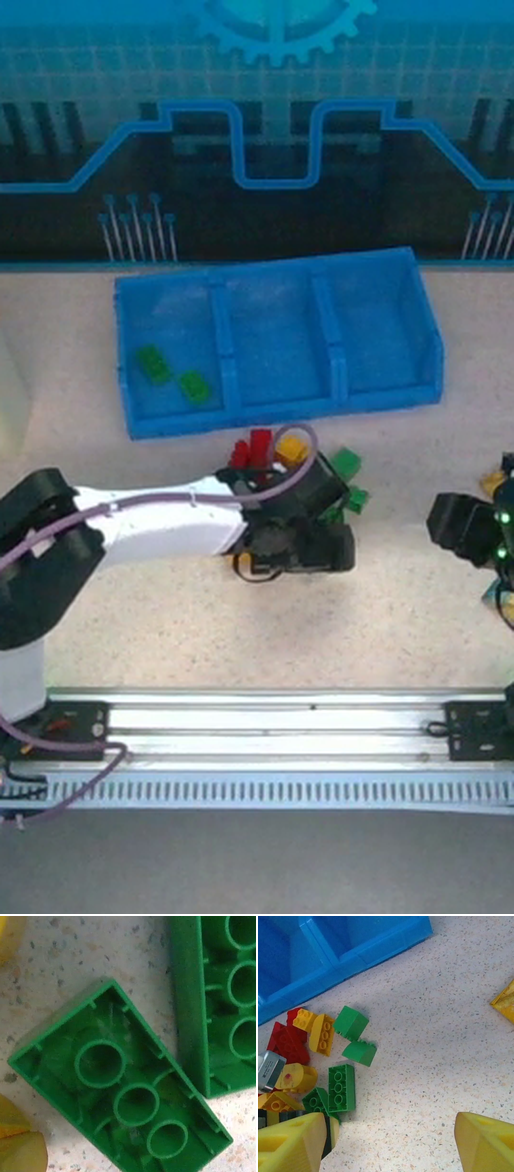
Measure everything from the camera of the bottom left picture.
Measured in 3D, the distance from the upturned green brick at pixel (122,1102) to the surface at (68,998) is 1.4 inches.
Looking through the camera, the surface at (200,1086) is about 3.5 inches away.
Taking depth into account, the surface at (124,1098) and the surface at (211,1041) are 1.3 inches apart.
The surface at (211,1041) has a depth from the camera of 3.7 inches.
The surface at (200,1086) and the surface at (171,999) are 1.2 inches apart.
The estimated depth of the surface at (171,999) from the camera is 3.9 inches.
